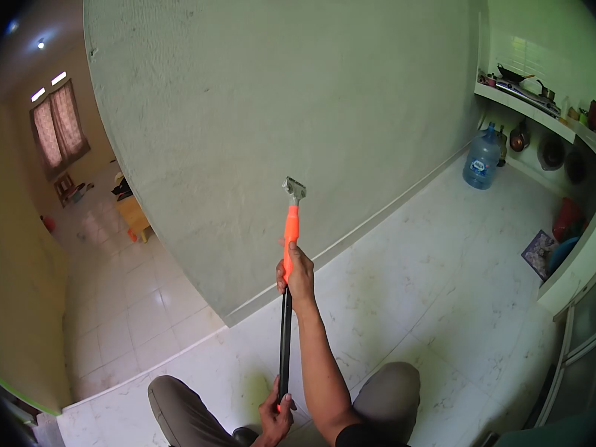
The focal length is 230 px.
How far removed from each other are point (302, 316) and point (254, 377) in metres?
0.481

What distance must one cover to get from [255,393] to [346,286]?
590mm

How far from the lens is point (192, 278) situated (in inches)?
23.61

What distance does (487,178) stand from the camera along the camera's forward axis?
1.304m

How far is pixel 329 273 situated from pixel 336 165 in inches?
20.39

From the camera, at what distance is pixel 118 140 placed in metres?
0.310

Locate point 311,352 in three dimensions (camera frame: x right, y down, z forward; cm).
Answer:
(2.4, 25.3, 39.7)

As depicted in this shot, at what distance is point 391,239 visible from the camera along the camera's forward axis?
112.4 cm

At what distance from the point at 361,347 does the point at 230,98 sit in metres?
0.889

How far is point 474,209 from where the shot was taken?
1.214 m

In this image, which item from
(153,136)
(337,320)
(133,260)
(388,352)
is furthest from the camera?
(133,260)

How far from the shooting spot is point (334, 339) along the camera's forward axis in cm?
80.3

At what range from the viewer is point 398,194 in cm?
116.8

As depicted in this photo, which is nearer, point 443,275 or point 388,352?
point 388,352

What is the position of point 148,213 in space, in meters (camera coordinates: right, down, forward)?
(-0.331, -0.022, 0.430)

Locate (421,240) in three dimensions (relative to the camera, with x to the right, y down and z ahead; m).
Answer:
(0.658, 0.090, 1.096)

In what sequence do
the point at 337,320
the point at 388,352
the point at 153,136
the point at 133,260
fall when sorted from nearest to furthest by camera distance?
the point at 153,136 < the point at 388,352 < the point at 337,320 < the point at 133,260

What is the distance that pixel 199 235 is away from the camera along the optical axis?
0.553 meters

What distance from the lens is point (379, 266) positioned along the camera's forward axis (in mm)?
1016

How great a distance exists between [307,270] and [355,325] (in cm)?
52.8

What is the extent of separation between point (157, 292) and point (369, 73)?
5.007ft

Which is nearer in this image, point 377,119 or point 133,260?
point 377,119

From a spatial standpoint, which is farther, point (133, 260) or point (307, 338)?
point (133, 260)
